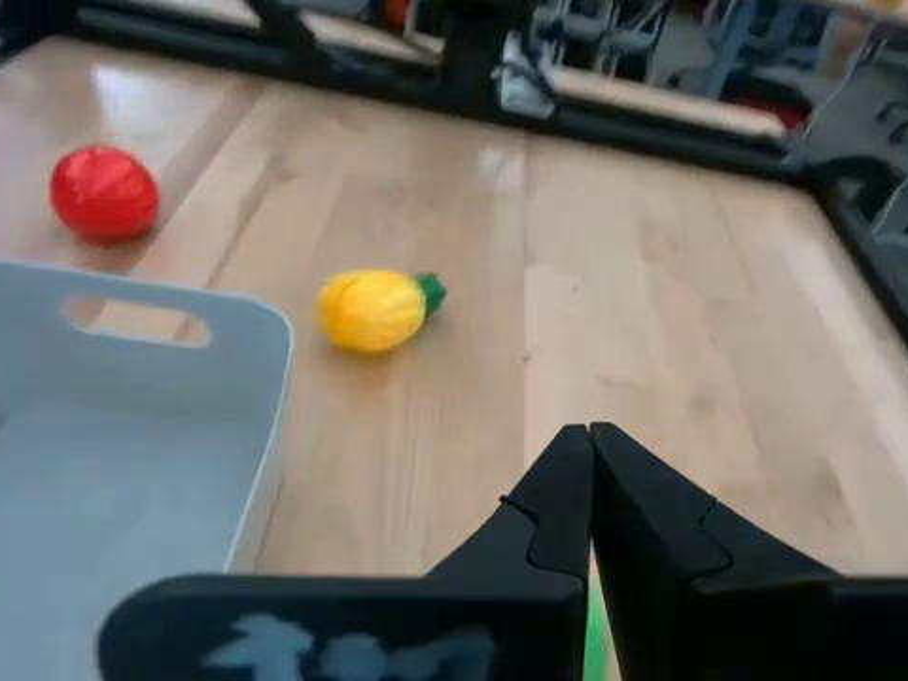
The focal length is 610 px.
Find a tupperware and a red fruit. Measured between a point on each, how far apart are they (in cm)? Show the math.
Tupperware: pixel (89, 436), depth ≈ 27.6 cm
Red fruit: pixel (104, 193), depth ≈ 34.5 cm
Offset across the image ≈ 13.4 cm
Depth offset = 34.5 − 27.6 = 6.9 cm
Straight-line distance = √(offset across the image² + depth offset²) = √(13.4² + 6.9²) = 15.1 cm
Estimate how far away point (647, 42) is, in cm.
205.6
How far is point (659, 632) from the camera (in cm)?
6.6
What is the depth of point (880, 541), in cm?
33.4
